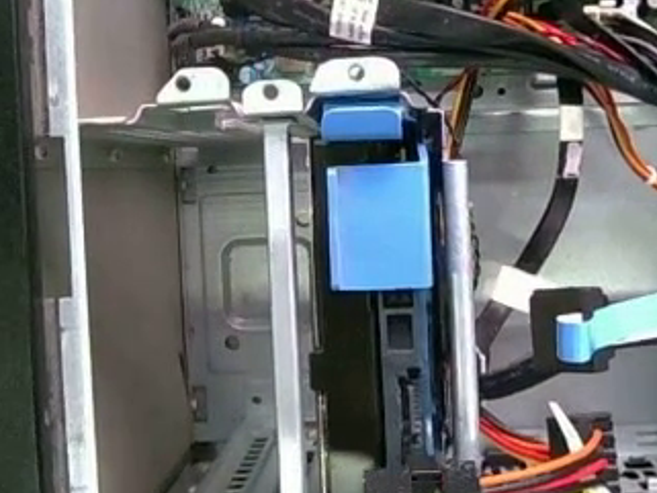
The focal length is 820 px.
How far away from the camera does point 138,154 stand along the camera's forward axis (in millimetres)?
276

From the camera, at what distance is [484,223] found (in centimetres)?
32.0

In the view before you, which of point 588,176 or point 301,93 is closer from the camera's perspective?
point 301,93

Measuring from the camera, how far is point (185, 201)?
0.326 metres

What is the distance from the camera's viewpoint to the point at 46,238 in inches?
6.38

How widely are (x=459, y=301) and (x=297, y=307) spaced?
0.035 metres

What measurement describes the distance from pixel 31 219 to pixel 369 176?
6.6cm

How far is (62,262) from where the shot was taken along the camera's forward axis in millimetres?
164

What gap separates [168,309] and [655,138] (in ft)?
0.648

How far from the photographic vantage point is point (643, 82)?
0.792 ft

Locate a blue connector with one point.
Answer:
[615, 326]

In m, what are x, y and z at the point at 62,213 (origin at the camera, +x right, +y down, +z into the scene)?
(-0.052, -0.007, 0.163)

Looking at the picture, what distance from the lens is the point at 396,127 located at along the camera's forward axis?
0.163 meters

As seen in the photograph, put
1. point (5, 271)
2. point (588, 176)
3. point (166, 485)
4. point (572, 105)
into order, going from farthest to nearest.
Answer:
point (588, 176)
point (166, 485)
point (572, 105)
point (5, 271)

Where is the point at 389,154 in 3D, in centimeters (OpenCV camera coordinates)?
(1.3, -2.0, 17.3)

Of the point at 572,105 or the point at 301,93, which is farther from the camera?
the point at 572,105

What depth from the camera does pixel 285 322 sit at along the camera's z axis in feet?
0.572

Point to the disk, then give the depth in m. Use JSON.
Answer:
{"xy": [379, 217], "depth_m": 0.168}

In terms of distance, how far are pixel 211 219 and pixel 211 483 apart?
0.337 feet
